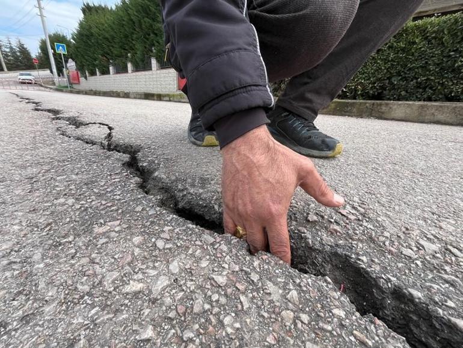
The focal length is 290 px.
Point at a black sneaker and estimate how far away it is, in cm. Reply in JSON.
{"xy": [301, 135], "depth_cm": 93.8}
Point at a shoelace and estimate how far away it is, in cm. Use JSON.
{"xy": [300, 124], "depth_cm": 95.9}
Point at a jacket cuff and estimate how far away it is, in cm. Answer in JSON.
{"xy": [239, 124], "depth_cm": 50.5}
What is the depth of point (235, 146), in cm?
51.2
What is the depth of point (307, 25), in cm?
71.3
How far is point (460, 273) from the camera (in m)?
0.491
